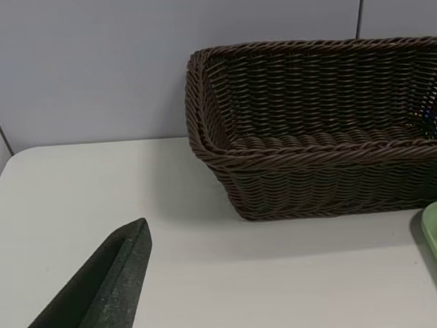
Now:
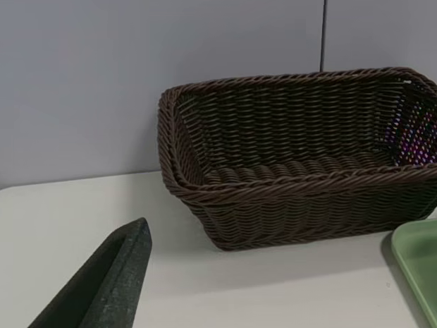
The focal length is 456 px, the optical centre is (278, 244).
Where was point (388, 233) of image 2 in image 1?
[418, 211]
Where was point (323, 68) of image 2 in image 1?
[359, 35]
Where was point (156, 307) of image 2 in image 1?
[176, 273]
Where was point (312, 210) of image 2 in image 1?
[341, 182]
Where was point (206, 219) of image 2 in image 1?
[232, 186]
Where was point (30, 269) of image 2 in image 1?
[52, 230]
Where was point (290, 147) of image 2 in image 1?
[319, 118]
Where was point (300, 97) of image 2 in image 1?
[333, 65]
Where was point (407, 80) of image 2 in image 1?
out of view
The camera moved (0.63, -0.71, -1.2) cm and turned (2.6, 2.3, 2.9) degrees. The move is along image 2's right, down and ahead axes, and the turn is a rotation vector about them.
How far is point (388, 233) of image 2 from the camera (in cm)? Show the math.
Same point in image 1: (418, 211)
Lens distortion: small
With the camera's turn undone = (418, 211) rotated by (-2.6, -2.3, -2.9) degrees = (397, 226)
Shift in x = 397 − 388 = 9 px, too small to triangulate
Depth ≈ 47.1 cm
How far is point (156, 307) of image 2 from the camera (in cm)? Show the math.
Same point in image 1: (176, 273)
Lens distortion: small
With the camera's turn undone = (176, 273) rotated by (-2.6, -2.3, -2.9) degrees = (158, 300)
Shift in y = 300 − 307 = -7 px, too small to triangulate
Depth ≈ 40.5 cm
